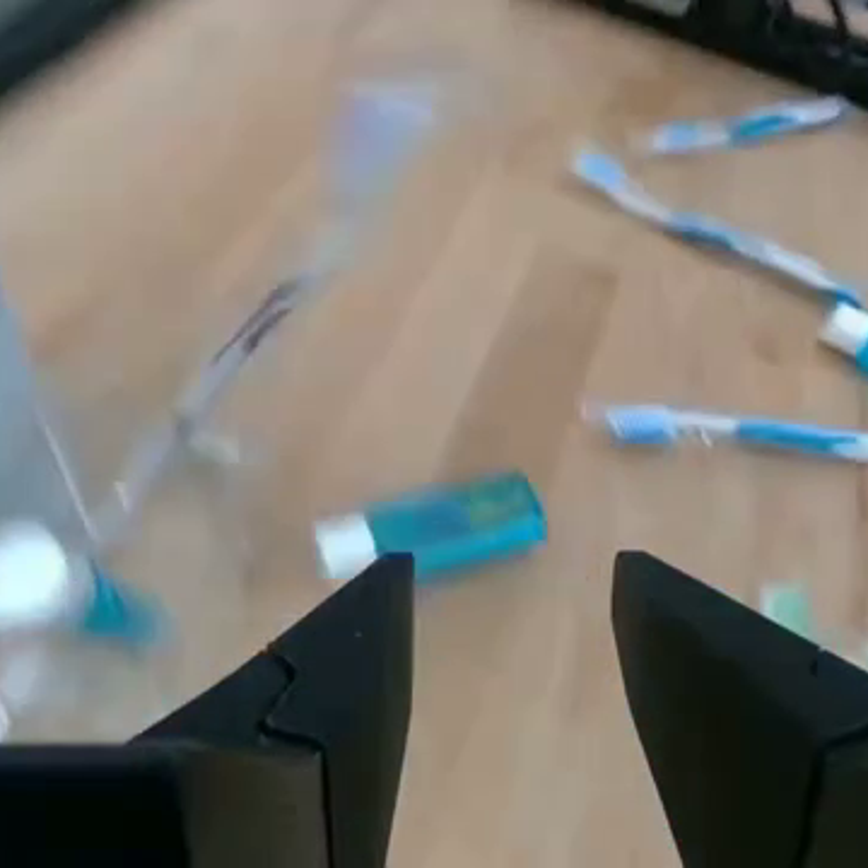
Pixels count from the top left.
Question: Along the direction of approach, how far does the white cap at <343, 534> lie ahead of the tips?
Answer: 168 millimeters

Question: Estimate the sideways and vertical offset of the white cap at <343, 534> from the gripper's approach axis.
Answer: 46 millimeters left, 77 millimeters down

